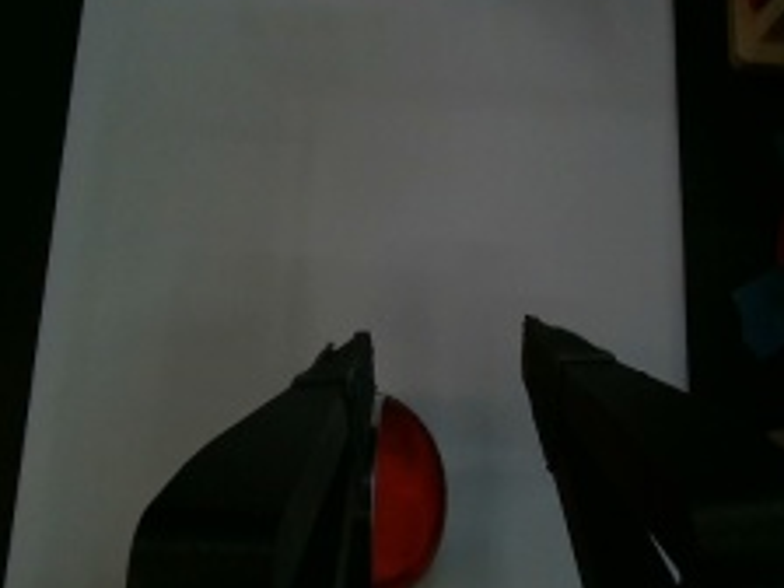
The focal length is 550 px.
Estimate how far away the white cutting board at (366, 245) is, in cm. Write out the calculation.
Actual size ≈ 27.3 cm
Edges: (58, 224), (679, 267)
Apparent size = √((679 − 58)² + (267 − 224)²) = 622 px
Depth = focal length × actual size ÷ apparent size = 550 × 27.3 ÷ 622 = 24.1 cm
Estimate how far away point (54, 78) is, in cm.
25.0
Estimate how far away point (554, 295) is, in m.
0.237
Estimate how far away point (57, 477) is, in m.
0.222
